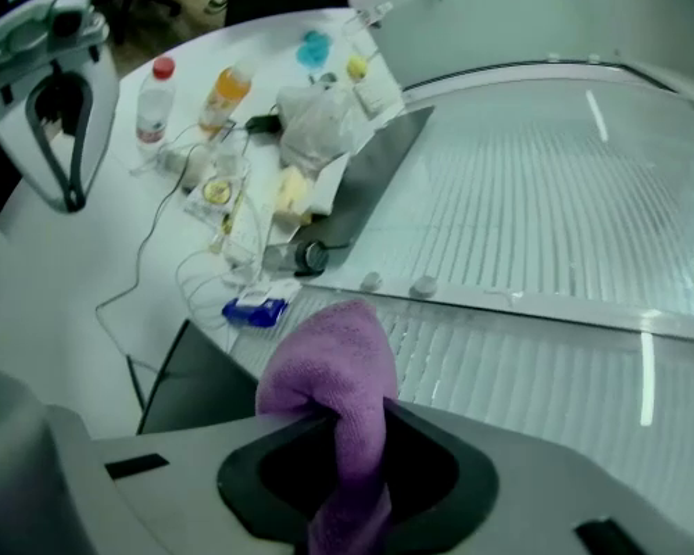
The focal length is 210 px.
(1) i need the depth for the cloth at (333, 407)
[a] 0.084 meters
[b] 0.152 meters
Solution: [a]
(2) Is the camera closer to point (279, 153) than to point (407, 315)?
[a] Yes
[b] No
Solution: [b]
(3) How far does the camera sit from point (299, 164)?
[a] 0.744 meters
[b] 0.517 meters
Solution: [b]
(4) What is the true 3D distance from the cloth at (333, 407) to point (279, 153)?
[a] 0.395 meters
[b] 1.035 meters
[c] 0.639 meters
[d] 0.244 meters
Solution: [c]
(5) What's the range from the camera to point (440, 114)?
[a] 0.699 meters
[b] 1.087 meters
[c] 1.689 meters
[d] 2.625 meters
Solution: [a]
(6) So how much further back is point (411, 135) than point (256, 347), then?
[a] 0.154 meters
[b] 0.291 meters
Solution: [a]
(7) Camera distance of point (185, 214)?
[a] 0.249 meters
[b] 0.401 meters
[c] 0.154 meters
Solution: [b]
